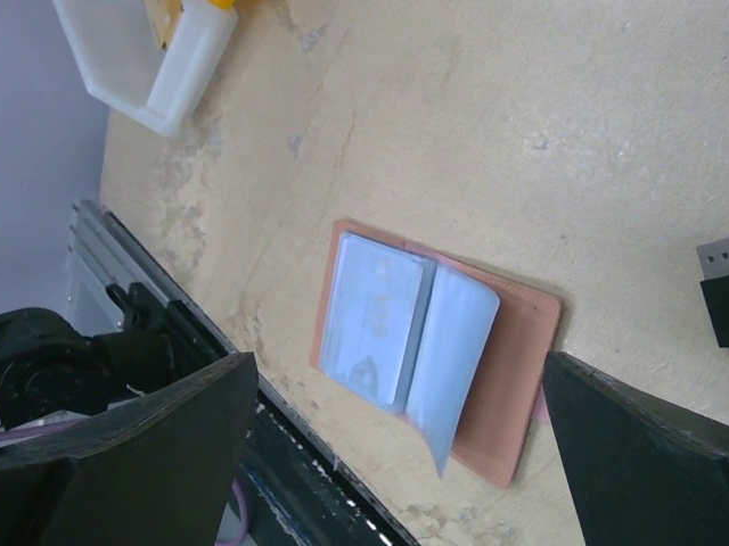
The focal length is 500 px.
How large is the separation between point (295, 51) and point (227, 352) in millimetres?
252

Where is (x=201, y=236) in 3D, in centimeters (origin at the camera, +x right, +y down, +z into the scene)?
(-14.6, -3.3, 45.7)

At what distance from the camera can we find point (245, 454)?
0.418m

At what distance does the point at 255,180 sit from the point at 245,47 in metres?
0.104

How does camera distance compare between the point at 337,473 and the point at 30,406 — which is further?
the point at 30,406

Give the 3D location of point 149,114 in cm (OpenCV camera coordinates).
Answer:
(-17.3, -12.9, 41.5)

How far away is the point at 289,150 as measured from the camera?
36.0 centimetres

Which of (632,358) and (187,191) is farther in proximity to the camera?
(187,191)

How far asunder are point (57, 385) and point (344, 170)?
27.4 cm

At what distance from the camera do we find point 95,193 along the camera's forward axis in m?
0.659

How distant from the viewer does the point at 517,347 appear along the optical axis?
0.769 feet

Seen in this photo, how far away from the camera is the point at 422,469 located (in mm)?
290

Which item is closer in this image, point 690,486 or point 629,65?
point 690,486

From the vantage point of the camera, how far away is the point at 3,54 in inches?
21.21

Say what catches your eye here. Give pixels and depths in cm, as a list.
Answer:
- pale card (373, 314): 29.5 cm
- holder (515, 352): 23.5 cm

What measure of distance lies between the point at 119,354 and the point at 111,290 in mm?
117

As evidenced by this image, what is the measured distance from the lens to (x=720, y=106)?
0.177m

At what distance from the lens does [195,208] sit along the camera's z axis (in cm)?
46.1
